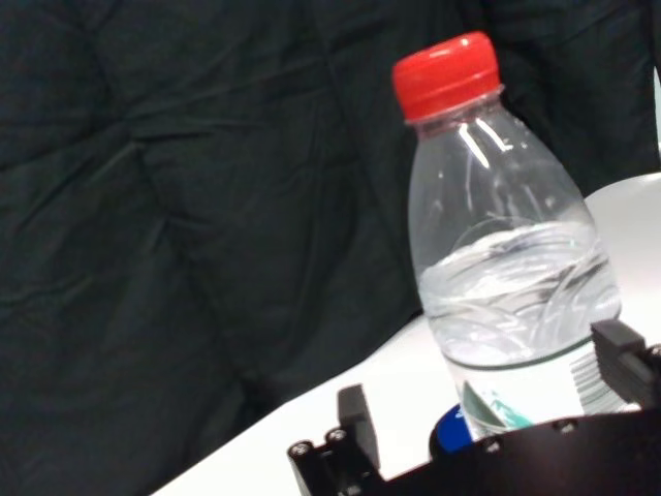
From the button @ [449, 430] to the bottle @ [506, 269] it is 178 mm.
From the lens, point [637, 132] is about 728 mm away.
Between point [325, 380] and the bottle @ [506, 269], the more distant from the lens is point [325, 380].
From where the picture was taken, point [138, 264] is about 473 mm away.
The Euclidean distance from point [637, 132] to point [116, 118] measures 580 mm.
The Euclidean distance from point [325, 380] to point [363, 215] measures 153 mm.
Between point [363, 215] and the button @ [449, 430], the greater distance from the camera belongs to point [363, 215].
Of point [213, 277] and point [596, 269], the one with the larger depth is point [213, 277].
